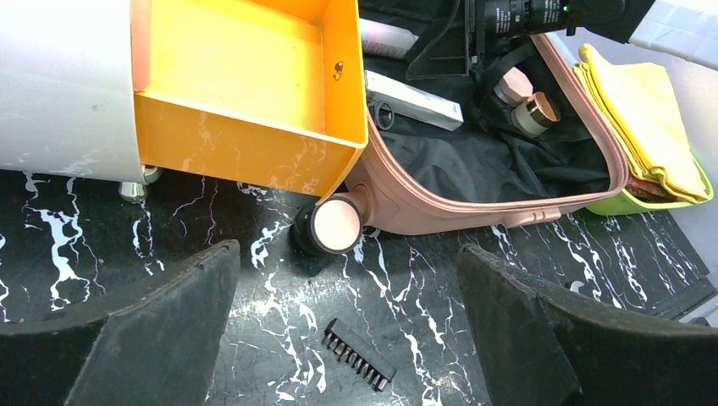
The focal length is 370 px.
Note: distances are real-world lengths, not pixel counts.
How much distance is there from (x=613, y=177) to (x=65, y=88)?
1.933 ft

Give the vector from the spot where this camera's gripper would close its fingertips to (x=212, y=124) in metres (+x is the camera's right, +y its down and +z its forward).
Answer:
(-0.076, -0.063, 0.054)

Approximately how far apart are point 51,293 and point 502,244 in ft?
1.591

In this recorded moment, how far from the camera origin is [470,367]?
1.279ft

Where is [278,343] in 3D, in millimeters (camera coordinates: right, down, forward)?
(-65, 120, 320)

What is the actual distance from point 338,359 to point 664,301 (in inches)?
23.49

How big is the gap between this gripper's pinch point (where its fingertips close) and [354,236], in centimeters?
19.4

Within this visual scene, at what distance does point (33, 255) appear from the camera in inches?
10.80

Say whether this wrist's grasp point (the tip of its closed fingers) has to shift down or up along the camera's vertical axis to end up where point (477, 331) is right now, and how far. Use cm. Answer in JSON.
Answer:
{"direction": "down", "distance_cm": 2.5}

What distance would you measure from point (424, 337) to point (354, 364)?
8.7 cm

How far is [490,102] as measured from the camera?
585mm

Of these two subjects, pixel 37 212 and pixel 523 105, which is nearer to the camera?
pixel 37 212

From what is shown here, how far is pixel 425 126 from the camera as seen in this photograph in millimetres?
527

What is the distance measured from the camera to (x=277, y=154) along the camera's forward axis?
23.1 cm

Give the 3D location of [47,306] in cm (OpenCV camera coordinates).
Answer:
(-22.3, 7.3, 26.5)

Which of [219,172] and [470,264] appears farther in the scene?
[219,172]

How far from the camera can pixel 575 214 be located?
603 millimetres

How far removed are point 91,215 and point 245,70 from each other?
178mm

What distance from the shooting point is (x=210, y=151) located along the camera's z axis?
22.5 cm

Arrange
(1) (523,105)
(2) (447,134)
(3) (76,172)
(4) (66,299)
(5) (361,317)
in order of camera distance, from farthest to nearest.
1. (1) (523,105)
2. (2) (447,134)
3. (5) (361,317)
4. (4) (66,299)
5. (3) (76,172)

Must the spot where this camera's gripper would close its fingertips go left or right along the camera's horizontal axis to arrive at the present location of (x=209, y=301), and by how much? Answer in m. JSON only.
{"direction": "left", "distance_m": 0.045}

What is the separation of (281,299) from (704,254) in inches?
34.50

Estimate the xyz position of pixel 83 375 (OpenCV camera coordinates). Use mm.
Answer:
(-48, 30, 64)

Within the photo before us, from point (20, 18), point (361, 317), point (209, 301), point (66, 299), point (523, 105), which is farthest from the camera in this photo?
point (523, 105)

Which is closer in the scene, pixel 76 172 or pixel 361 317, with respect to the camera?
pixel 76 172

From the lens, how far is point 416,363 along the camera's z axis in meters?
0.366

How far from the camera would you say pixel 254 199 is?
37.2cm
